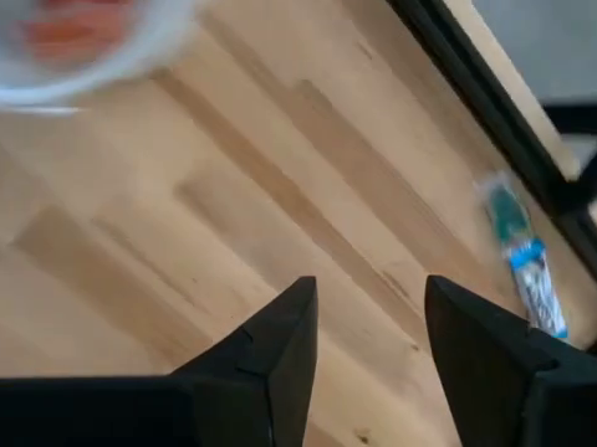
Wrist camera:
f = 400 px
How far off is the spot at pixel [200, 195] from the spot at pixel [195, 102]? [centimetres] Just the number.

5.8

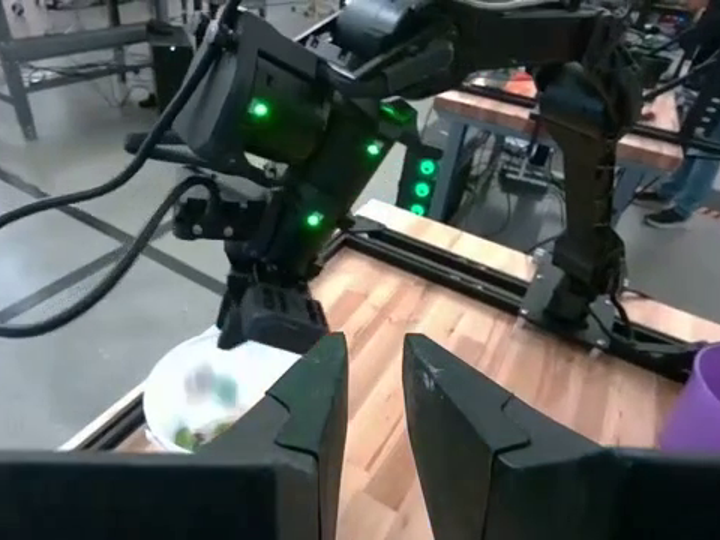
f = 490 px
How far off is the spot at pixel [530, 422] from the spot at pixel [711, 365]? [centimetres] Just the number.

64.7

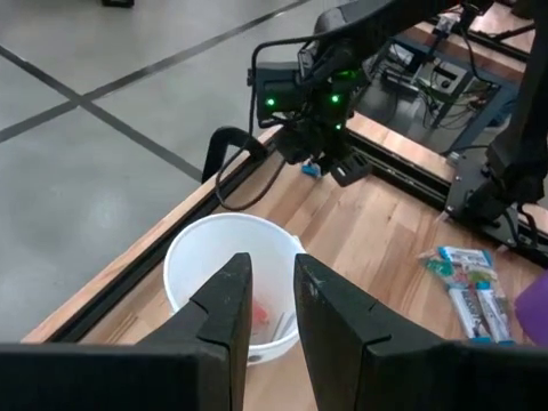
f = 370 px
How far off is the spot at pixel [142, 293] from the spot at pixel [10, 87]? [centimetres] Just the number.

212.6

